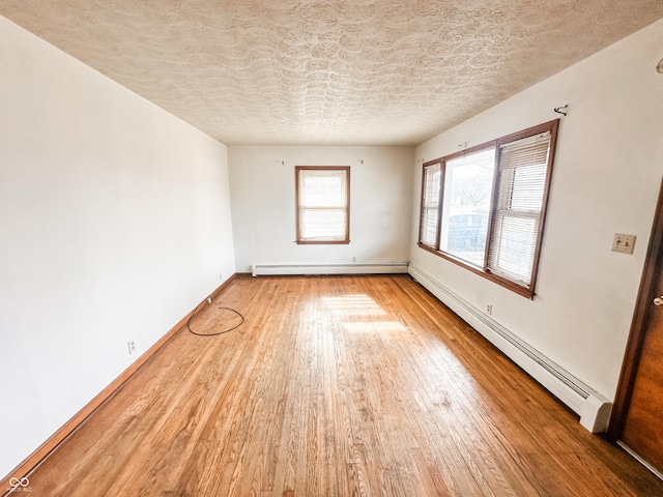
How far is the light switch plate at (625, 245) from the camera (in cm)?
151.1
